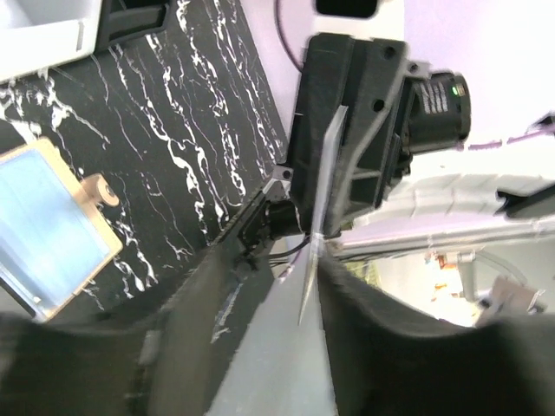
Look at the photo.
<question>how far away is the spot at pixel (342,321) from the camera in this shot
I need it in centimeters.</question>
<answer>9.1 cm</answer>
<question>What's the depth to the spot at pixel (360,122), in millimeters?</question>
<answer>178 mm</answer>
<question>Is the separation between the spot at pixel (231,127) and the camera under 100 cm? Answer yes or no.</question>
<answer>yes</answer>
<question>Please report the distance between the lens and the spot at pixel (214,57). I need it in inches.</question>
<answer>20.1 in</answer>
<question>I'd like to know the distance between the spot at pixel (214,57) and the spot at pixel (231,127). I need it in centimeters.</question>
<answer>10.8 cm</answer>
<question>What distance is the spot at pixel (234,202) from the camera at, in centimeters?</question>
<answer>49.0 cm</answer>
